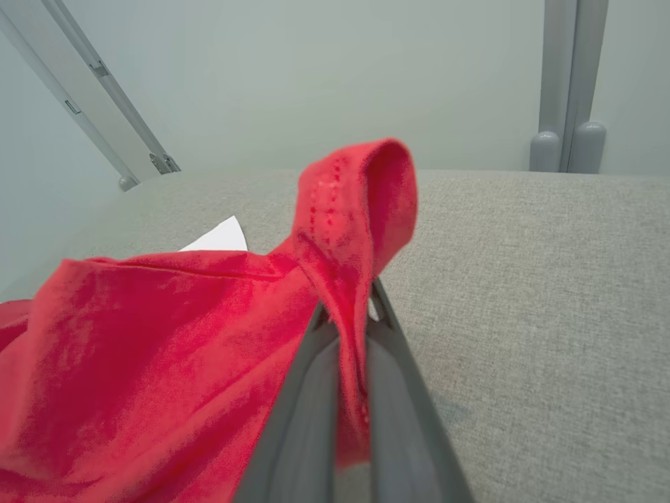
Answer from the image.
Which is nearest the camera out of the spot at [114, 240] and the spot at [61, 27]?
In this photo, of the spot at [114, 240] and the spot at [61, 27], the one closer to the camera is the spot at [114, 240].
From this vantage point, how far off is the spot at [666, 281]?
The spot at [666, 281] is at a depth of 16.4 cm.
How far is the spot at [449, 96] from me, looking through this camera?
In this image, the depth of the spot at [449, 96] is roughly 52.3 cm.
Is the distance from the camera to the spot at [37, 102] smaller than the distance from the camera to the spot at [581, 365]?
no
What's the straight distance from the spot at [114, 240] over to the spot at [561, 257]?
The actual distance between the spot at [114, 240] and the spot at [561, 257] is close to 43.0 cm.
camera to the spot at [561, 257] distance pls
The camera is separated from the spot at [561, 257] by 19.3 cm.
